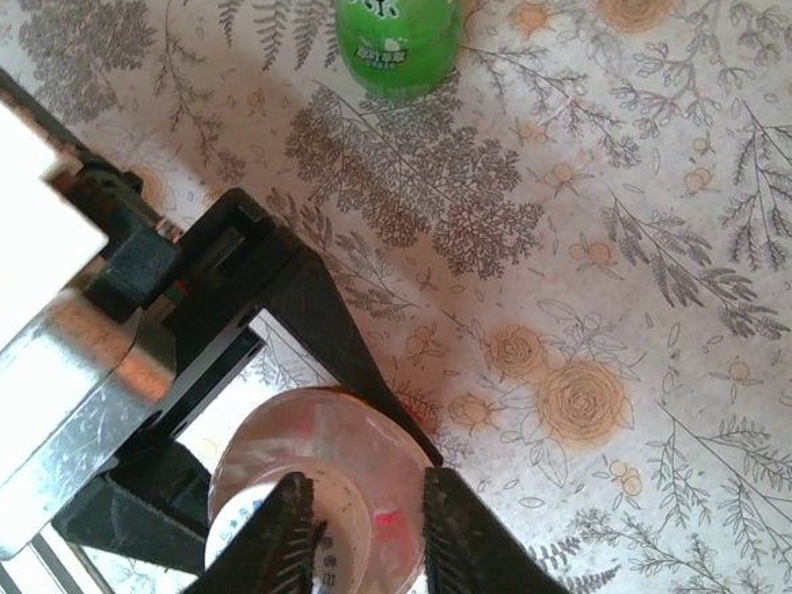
With equal real widths, which would appear narrower in the image: the green bottle at pixel (x=398, y=34) or the white cap at pixel (x=337, y=538)? the green bottle
Subtracting the camera distance of the green bottle at pixel (x=398, y=34) from that of the white cap at pixel (x=337, y=538), is the result negative or positive? negative
